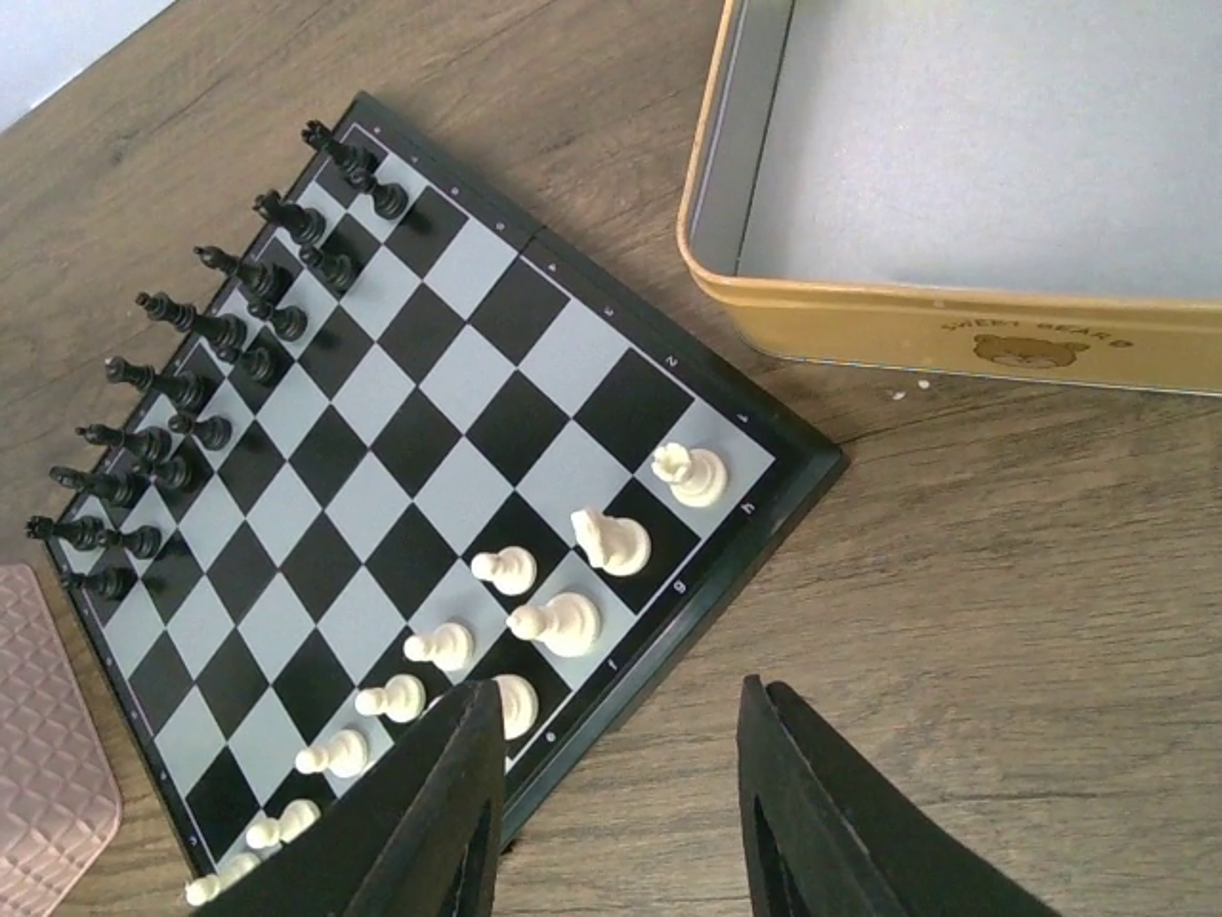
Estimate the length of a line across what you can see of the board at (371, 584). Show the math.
Physical size ≈ 27.7 cm
Endpoints: (180, 840), (604, 274)
Size in the image = √((604 - 180)² + (840 - 274)²) = 707 px
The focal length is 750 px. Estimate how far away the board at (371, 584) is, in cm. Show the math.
Depth = focal length × physical size / size in the image = 750 × 27.7 / 707 = 29.4 cm
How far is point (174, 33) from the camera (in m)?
0.463
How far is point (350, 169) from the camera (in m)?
0.325
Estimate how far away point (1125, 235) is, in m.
0.206
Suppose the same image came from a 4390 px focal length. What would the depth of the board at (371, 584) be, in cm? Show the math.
Depth = focal length × physical size / size in the image = 4390 × 27.7 / 707 = 172.0 cm
